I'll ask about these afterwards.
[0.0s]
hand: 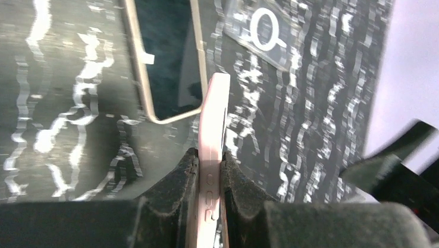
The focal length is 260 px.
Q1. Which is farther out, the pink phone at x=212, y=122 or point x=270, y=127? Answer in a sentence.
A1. Out of the pink phone at x=212, y=122 and point x=270, y=127, the one further from the camera is point x=270, y=127.

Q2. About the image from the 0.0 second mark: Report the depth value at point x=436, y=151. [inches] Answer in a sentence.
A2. The estimated depth of point x=436, y=151 from the camera is 25.0 inches.

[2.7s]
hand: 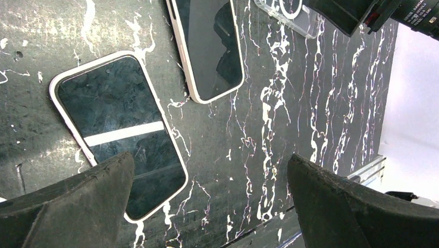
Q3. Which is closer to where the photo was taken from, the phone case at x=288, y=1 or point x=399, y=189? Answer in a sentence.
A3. Of the phone case at x=288, y=1 and point x=399, y=189, the camera is closer to the phone case at x=288, y=1.

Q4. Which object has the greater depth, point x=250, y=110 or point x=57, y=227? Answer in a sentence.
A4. Given point x=250, y=110 and point x=57, y=227, the farther one from the lens is point x=250, y=110.

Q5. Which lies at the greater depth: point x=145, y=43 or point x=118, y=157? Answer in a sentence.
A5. Of point x=145, y=43 and point x=118, y=157, the more distant from the viewpoint is point x=145, y=43.

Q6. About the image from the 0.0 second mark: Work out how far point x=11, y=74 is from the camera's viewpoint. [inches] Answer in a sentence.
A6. The range from the camera to point x=11, y=74 is 7.5 inches.

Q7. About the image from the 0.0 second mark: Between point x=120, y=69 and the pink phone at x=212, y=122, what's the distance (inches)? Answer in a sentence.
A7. A straight line from point x=120, y=69 to the pink phone at x=212, y=122 would be 6.4 inches long.

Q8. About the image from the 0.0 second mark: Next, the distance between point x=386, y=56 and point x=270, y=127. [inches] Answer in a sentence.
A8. Point x=386, y=56 and point x=270, y=127 are 19.8 inches apart.

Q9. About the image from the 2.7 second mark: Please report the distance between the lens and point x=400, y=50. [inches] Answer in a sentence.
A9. The distance from the camera to point x=400, y=50 comes out to 27.5 inches.

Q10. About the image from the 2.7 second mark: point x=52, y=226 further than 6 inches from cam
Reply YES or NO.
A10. NO

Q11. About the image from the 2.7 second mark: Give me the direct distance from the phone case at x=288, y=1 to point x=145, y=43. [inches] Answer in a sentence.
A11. A string stretched from the phone case at x=288, y=1 to point x=145, y=43 would measure 8.8 inches.

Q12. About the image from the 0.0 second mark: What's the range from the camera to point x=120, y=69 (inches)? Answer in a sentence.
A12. The range from the camera to point x=120, y=69 is 9.6 inches.

